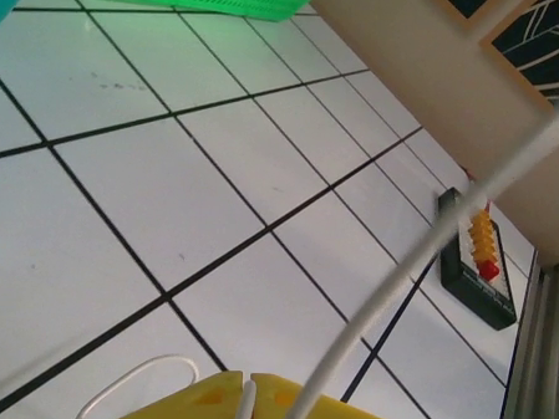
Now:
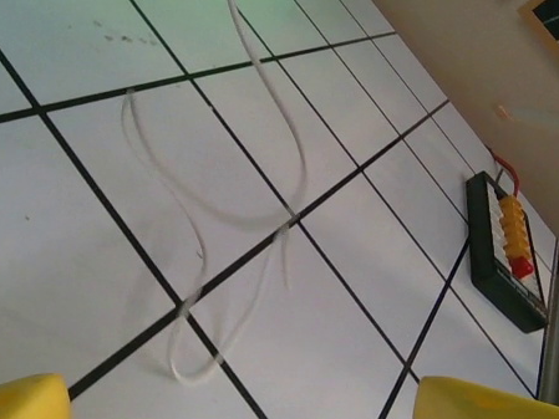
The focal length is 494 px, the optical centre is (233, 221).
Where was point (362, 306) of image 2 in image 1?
[331, 301]
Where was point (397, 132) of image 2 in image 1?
[368, 155]
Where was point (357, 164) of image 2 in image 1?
[328, 183]
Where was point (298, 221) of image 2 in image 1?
[270, 231]
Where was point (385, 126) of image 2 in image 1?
[356, 150]
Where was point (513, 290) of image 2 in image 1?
[480, 290]
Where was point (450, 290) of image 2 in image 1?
[419, 291]
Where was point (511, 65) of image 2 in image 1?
[478, 92]
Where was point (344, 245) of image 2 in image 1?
[314, 251]
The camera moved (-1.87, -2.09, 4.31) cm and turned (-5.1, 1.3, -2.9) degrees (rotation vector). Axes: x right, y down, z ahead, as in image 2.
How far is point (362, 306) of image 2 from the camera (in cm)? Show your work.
Same point in image 1: (331, 301)
Lens distortion: small
Without the rotation = (331, 301) rotated by (5.1, -1.3, 2.9) degrees = (315, 261)
Shift in x = 315 − 362 = -47 px
Pixels from centre = 315 − 233 = 82 px
Depth = (focal length × move right − pixels from centre × move ahead) ÷ shift = (494 × (-1.87) − 82 × 4.31) ÷ (-47) = (-923.78 − 353.42) ÷ (-47) = -1277.2 ÷ (-47) = 27.2 cm
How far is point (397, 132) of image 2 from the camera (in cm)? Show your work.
Same point in image 1: (368, 155)
Lens distortion: small
Without the rotation = (368, 155) rotated by (5.1, -1.3, 2.9) degrees = (362, 117)
Shift in x = 362 − 397 = -35 px
Pixels from centre = 362 − 233 = 129 px
Depth = (focal length × move right − pixels from centre × move ahead) ÷ shift = (494 × (-1.87) − 129 × 4.31) ÷ (-35) = (-923.78 − 555.99) ÷ (-35) = -1479.77 ÷ (-35) = 42.3 cm
